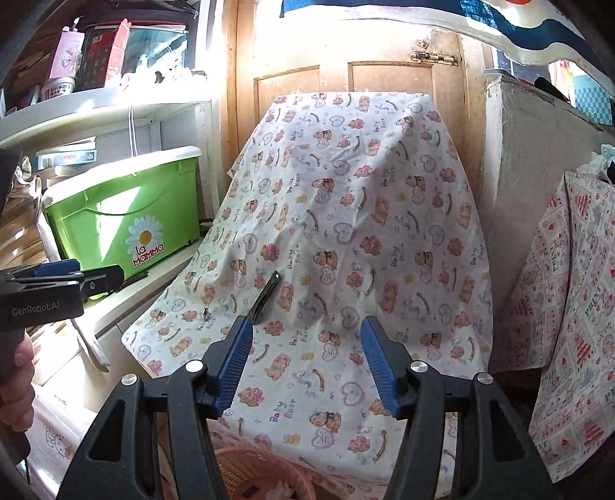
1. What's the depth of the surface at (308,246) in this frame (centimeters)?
35.8 centimeters
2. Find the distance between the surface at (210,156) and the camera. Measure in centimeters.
57.9 centimeters
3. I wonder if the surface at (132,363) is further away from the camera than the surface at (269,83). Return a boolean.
false
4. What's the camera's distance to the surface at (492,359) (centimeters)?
42.1 centimeters
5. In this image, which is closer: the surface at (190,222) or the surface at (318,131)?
the surface at (318,131)
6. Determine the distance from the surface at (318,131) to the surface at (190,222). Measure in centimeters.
43.3 centimeters
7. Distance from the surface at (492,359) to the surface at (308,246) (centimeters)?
54.4 centimeters
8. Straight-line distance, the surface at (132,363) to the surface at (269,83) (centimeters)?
89.0 centimeters
